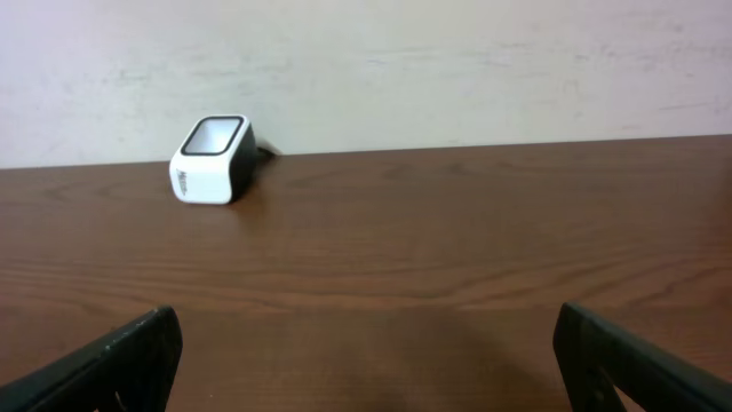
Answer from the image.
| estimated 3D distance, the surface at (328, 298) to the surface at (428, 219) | 154 millimeters |
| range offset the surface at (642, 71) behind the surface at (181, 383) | 255 millimeters |
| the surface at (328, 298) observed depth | 332 millimeters |
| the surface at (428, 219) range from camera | 423 millimeters |
